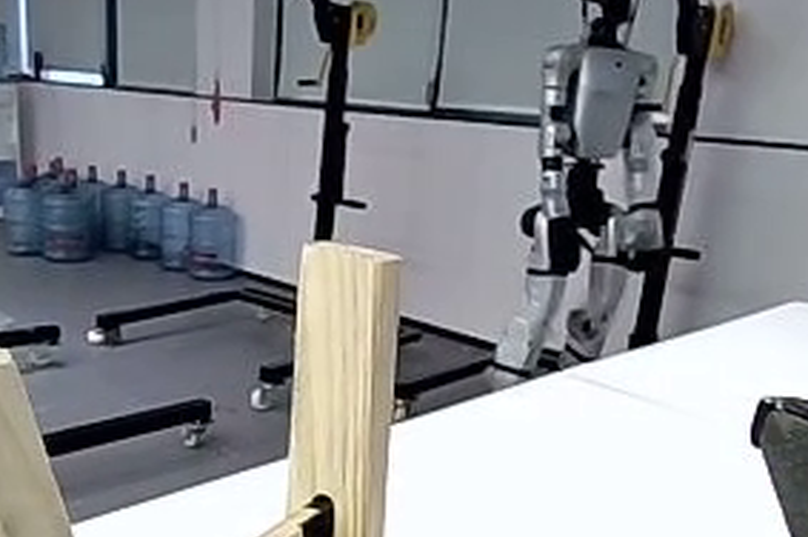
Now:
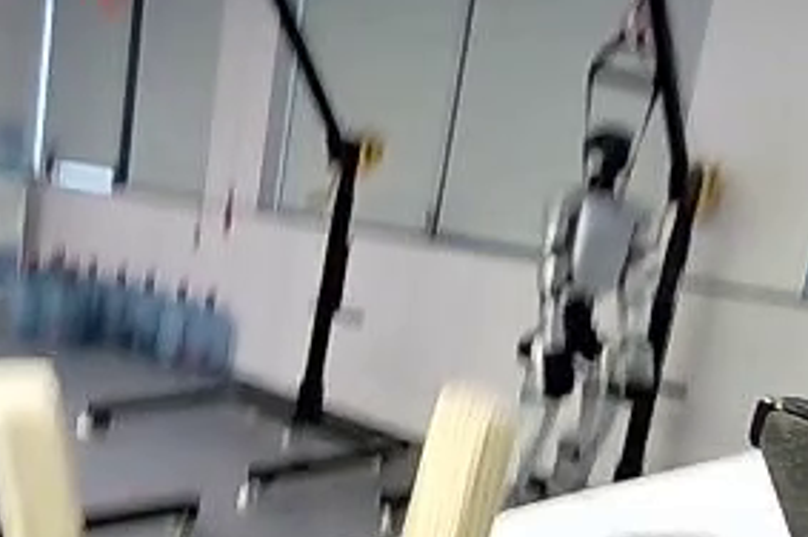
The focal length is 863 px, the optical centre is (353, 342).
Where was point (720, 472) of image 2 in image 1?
[720, 331]
